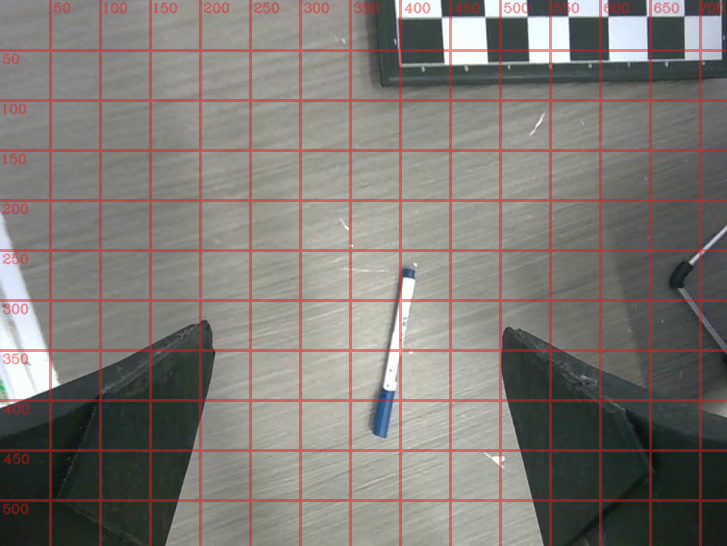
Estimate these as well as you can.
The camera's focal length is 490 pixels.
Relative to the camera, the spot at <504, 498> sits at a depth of 0.435 meters.
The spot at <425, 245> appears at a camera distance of 0.408 meters.
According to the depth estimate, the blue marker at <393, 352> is 0.405 meters from the camera.
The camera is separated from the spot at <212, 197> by 0.379 meters.
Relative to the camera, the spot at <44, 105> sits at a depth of 0.356 meters.
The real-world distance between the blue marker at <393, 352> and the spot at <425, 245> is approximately 0.092 meters.
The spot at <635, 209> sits 0.437 meters from the camera.
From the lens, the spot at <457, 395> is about 0.422 meters away.
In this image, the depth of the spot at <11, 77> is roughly 0.351 meters.
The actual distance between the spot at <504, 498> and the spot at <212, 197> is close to 0.359 meters.
